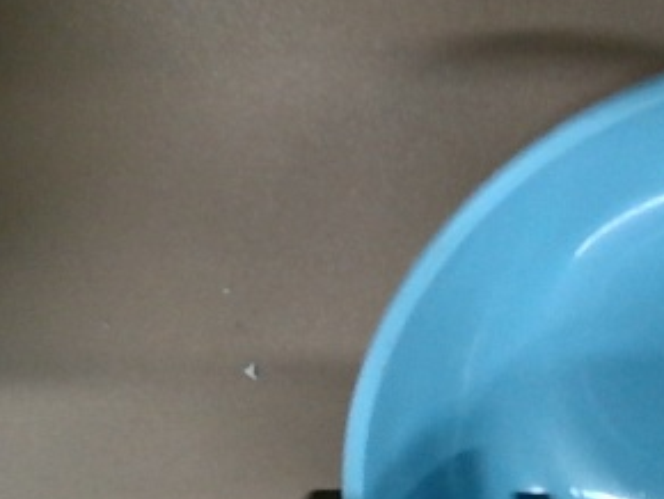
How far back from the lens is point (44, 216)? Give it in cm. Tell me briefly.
Relative to the camera, point (44, 216) sits at a depth of 18.4 centimeters.
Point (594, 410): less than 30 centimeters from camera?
Yep
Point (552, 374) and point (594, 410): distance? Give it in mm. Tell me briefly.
The segment joining point (552, 374) and point (594, 410) has a length of 12 millimeters.
